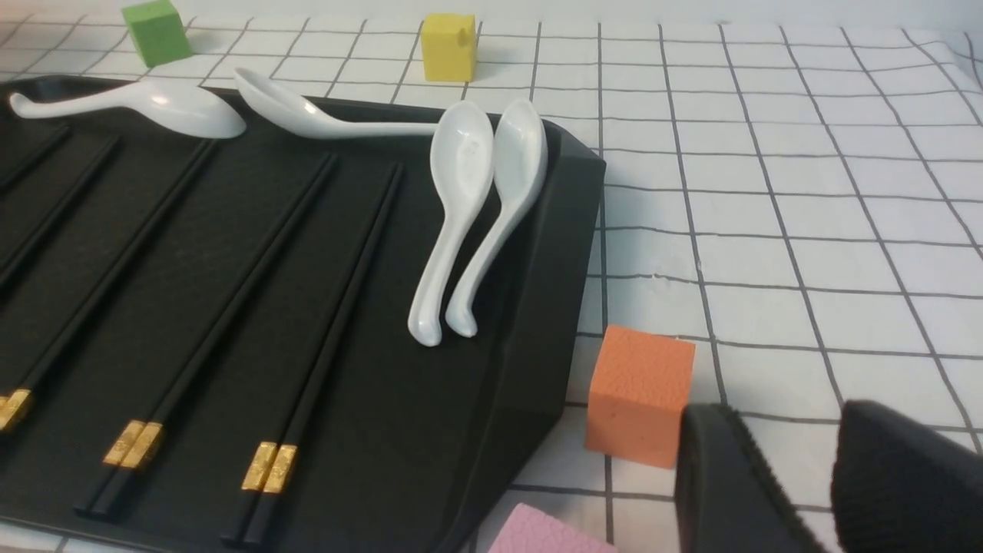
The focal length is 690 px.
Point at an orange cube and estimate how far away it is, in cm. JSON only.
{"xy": [643, 369], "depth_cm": 25.2}
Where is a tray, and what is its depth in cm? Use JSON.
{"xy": [182, 240], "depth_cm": 37.4}
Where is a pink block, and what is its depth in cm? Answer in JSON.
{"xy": [534, 532], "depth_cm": 20.1}
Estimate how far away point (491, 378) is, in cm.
29.2
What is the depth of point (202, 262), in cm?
35.9
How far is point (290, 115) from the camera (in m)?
0.42
